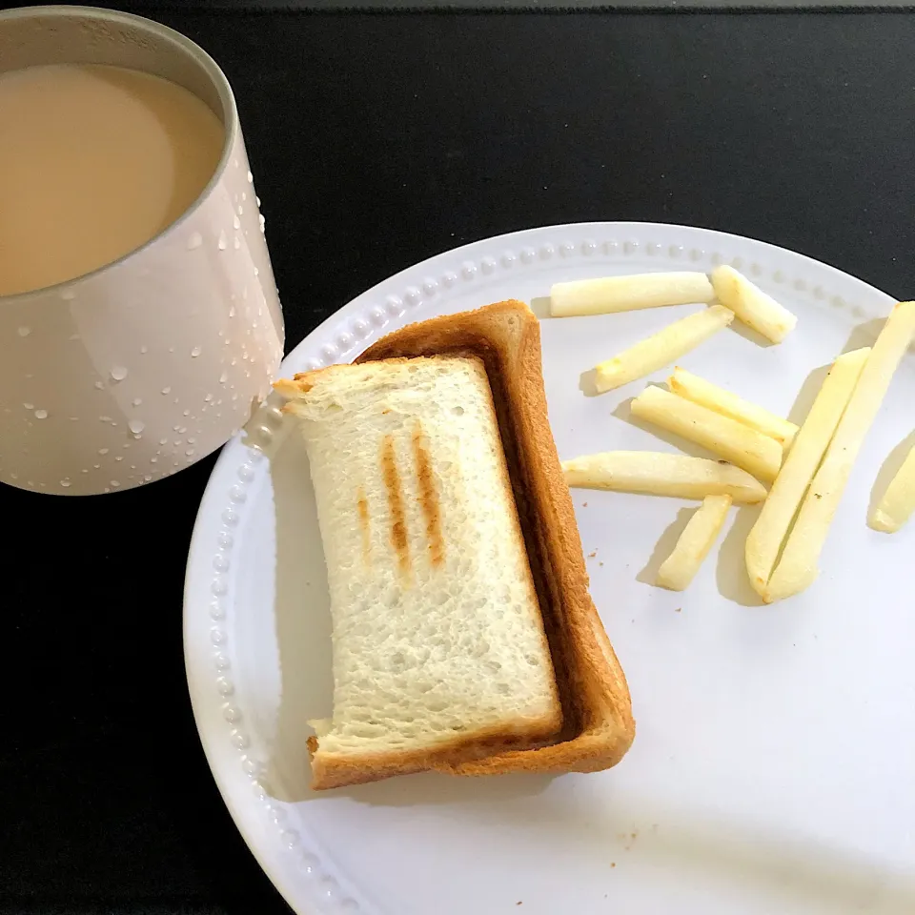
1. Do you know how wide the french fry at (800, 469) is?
0.8 centimetres
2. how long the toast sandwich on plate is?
11.1 centimetres
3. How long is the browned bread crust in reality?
12.0 centimetres
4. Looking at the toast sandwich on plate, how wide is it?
6.1 centimetres
